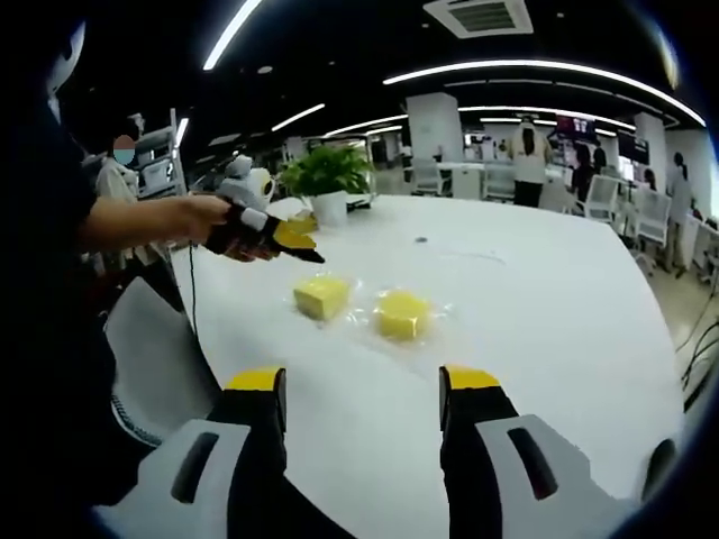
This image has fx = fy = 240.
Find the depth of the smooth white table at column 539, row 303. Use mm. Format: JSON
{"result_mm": 330}

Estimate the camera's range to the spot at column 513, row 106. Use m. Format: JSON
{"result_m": 4.034}

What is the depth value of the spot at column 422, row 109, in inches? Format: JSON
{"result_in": 182.7}

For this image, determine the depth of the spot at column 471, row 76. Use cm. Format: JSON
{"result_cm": 339.9}

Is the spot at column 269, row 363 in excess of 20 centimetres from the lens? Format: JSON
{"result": true}

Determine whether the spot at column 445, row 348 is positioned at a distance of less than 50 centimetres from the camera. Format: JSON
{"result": true}

